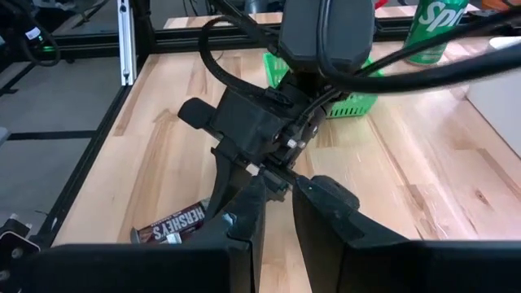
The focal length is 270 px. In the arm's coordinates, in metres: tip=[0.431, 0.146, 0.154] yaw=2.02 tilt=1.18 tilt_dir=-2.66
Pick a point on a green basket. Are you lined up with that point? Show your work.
Green basket: at (355, 106)
Where the gripper would land if lowered vertically: below the picture
Error right in the picture ≈ 0.110 m
Error up in the picture ≈ 0.228 m
Picture right, in the arm's axes = (cos(yaw), sin(yaw)) = (cos(2.02), sin(2.02)) = (-0.434, 0.901)
Picture up, in the arm's axes = (-sin(yaw), cos(yaw)) = (-0.901, -0.434)
Move = error right * picture right + error up * picture up = 0.110 * (-0.434, 0.901) + 0.228 * (-0.901, -0.434) = (-0.253, 0.000) m
New position = tip + move = (0.431, 0.146) + (-0.253, 0.000) = (0.178, 0.146) m
Distance to move = sqrt((-0.253)^2 + 0.000^2) = 0.253 m
Lined up (within 0.02 m)? 0.253 >= 0.02, so no
